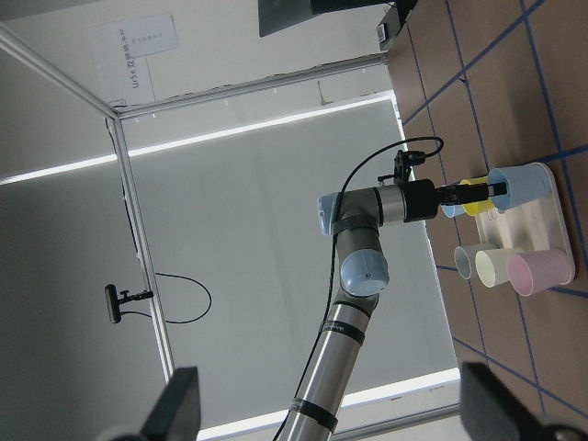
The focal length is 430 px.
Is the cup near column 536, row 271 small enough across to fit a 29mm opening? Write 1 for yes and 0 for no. 0
